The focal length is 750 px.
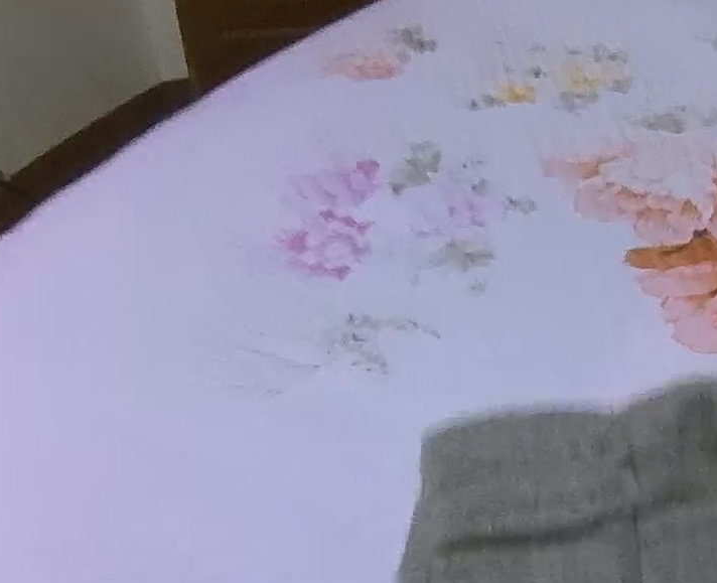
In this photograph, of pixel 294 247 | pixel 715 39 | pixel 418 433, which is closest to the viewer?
pixel 418 433

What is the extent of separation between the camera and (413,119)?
38.7cm

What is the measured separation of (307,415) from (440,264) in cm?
8.3

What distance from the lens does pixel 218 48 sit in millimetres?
2111

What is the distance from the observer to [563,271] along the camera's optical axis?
0.255 m

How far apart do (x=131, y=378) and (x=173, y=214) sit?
0.113 meters

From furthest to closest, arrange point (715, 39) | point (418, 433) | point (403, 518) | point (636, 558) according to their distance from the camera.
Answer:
point (715, 39), point (418, 433), point (403, 518), point (636, 558)

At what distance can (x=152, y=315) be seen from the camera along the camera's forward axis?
0.272m

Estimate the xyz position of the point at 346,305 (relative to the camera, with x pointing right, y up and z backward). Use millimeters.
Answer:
(-4, -5, -256)

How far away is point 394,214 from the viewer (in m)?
0.303

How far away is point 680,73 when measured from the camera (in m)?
0.427

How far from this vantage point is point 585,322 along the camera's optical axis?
23.1 centimetres

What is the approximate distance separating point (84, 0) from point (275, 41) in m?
0.568

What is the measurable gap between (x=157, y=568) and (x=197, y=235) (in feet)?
0.551

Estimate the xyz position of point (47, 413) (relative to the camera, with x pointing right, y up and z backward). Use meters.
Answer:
(-0.107, -0.035, -0.238)

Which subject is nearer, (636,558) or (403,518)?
(636,558)

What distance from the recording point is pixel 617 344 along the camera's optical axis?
220mm

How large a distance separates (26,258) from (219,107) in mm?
166

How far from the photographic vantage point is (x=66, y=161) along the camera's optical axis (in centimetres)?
191.7

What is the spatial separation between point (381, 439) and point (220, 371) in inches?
2.53

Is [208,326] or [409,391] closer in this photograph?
[409,391]

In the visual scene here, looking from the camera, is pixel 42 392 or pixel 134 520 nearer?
pixel 134 520

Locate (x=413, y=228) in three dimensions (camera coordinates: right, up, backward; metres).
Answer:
(0.021, 0.025, -0.293)
